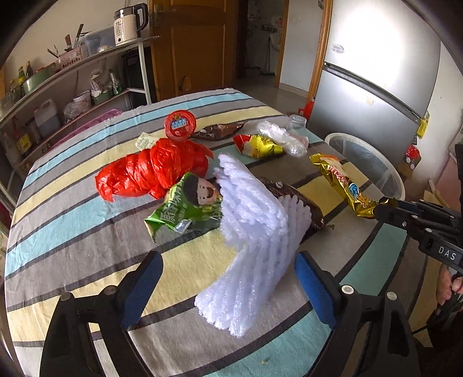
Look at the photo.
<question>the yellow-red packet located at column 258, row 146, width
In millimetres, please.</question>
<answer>Approximately 31 mm.</answer>
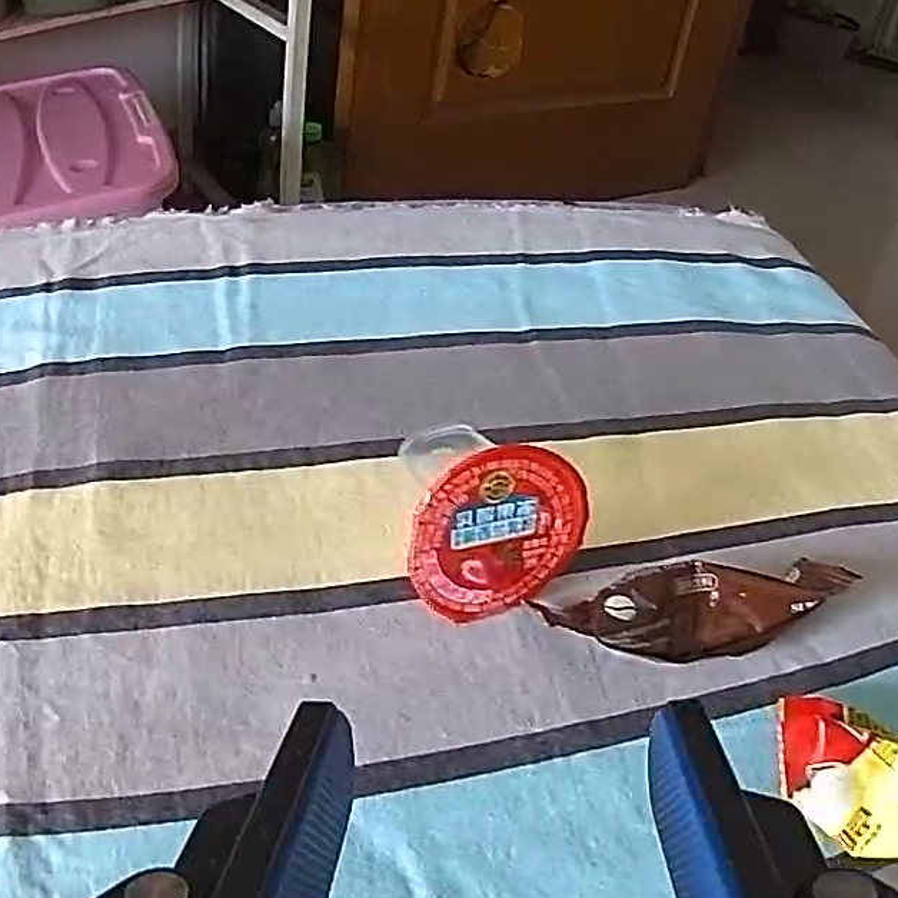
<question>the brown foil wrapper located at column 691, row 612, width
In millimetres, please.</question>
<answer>Approximately 26 mm.</answer>
